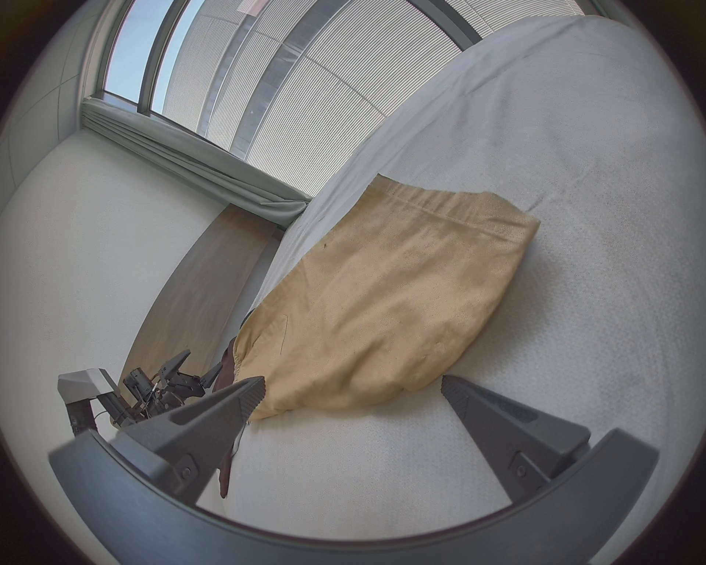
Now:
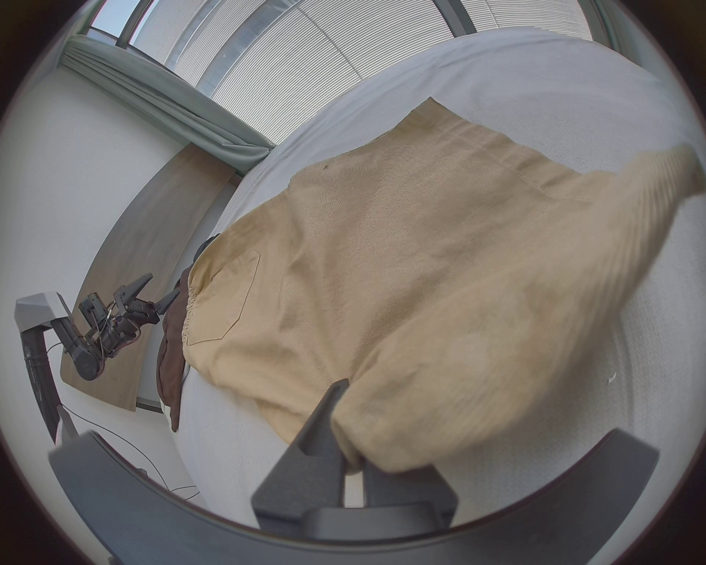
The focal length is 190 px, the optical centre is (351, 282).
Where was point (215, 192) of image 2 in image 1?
[259, 249]
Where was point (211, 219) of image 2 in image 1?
[258, 277]
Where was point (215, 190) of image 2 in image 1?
[259, 247]
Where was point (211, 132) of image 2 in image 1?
[249, 192]
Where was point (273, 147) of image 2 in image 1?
[309, 200]
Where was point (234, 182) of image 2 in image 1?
[277, 237]
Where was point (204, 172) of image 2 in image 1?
[248, 230]
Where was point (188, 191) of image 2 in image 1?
[233, 251]
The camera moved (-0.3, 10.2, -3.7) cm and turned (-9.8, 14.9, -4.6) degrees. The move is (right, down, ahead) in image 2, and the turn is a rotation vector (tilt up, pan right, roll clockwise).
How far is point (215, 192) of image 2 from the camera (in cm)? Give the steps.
In image 1: (259, 249)
Lens distortion: too large to triangulate
Depth ≈ 96.9 cm
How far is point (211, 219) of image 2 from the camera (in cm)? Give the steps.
In image 1: (258, 277)
Lens distortion: too large to triangulate
Depth ≈ 93.2 cm
